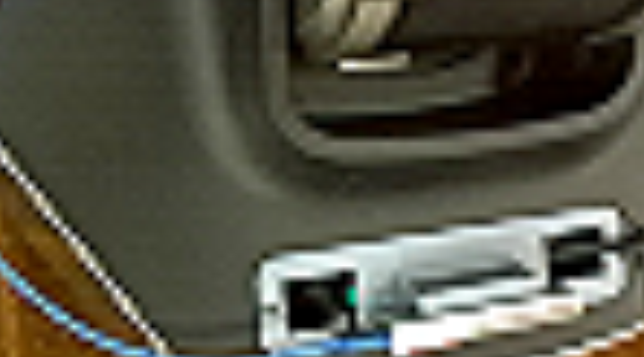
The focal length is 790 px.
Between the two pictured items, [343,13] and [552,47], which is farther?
[552,47]

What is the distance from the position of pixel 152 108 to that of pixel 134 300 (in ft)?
0.31

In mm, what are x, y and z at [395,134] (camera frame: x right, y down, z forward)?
(36, -22, 418)

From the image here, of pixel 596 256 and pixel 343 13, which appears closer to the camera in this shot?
pixel 343 13

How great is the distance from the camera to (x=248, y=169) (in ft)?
1.30

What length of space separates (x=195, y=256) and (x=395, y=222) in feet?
0.37

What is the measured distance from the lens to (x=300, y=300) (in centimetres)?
41.5

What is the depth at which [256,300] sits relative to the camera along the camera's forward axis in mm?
406

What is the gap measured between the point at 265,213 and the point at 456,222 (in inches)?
4.43

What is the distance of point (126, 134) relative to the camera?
1.213 feet

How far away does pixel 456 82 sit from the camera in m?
0.49

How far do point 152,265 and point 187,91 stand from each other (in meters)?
0.09

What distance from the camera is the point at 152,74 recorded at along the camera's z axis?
371mm

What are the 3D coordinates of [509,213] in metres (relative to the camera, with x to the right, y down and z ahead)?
(0.102, 0.020, 0.465)

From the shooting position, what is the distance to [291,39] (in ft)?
1.23

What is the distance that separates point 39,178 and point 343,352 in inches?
7.12

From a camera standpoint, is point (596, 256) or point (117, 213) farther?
point (596, 256)

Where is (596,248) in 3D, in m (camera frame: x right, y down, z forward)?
(0.155, 0.041, 0.491)

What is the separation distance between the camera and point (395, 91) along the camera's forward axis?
0.47 m

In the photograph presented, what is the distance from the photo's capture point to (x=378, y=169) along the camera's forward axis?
0.43 m

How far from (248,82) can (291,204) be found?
2.66 inches
